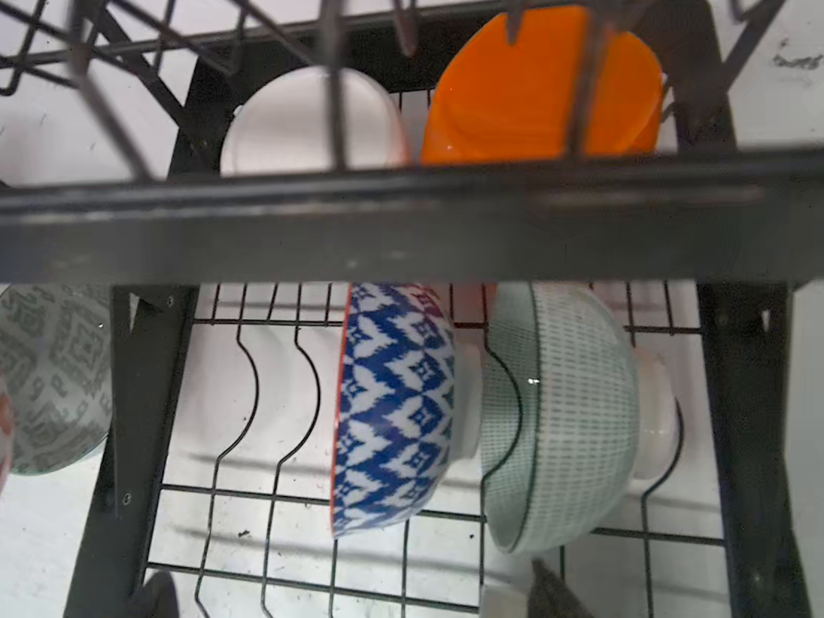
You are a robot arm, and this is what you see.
Query: Is the dish rack near <223, 236> within 5 in of the gripper's fingertips in a straight line? True or false?
Result: true
Query: To reach where the orange bowl near <504, 89> sits, must the dish rack near <223, 236> move closer to the camera or farther from the camera?
Result: farther
Query: To bring the dish rack near <223, 236> over to the orange bowl near <504, 89>, does the robot need to move it down or up in the image?
Result: up
Query: gripper left or right of the orange bowl near <504, 89>?
Result: left
